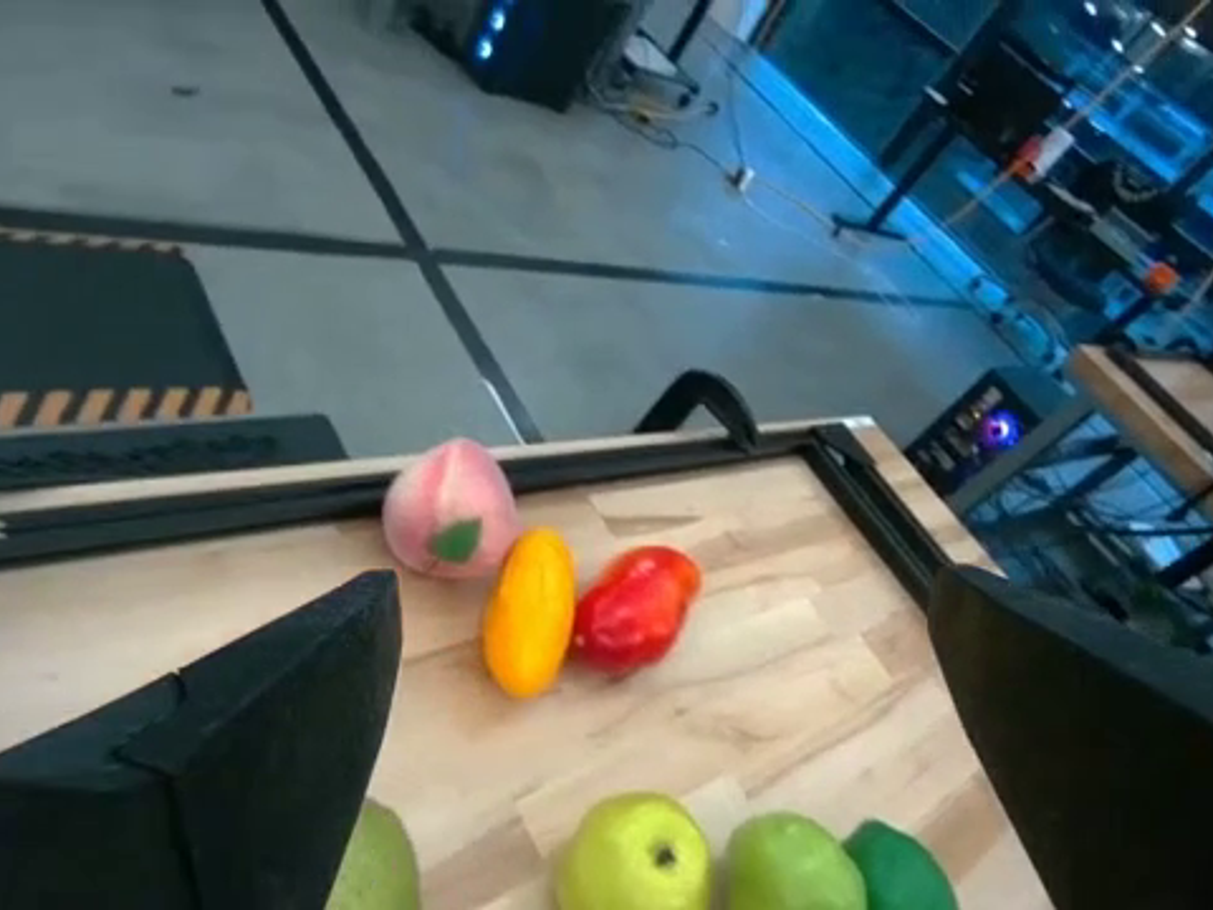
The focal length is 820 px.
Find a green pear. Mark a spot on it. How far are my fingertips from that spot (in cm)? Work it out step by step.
Where the fingertips would meet: at (668, 606), depth ≈ 11.0 cm
Green pear: at (638, 860), depth ≈ 37.3 cm
Forward = object depth − fingertip depth = 37.3 − 11.0 = 26.3 cm
Right of the fingertips ≈ 1.1 cm
Down from the fingertips ≈ 16.3 cm
Straight-line distance = √(forward² + right² + down²) = √(26.3² + 1.1² + 16.3²) = 31.0 cm
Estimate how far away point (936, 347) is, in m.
4.196
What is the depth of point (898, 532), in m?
0.809
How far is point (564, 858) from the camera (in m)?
0.397
